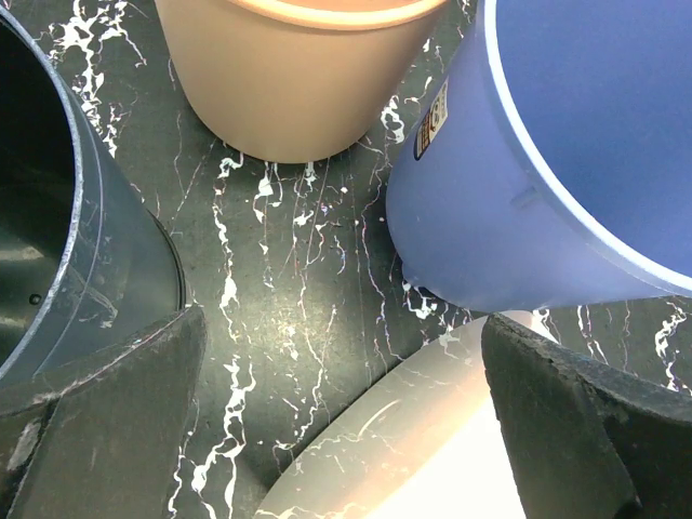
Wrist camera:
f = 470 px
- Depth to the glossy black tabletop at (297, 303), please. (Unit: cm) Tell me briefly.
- It's roughly 44.7 centimetres from the lens.
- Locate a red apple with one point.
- I can't find the red apple in this picture.
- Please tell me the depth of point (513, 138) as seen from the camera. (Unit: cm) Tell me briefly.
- I'd say 21.2 centimetres.
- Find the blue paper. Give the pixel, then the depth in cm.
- The camera can't see the blue paper from here.
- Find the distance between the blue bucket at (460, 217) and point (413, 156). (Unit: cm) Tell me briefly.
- Around 7.4 centimetres, point to point.
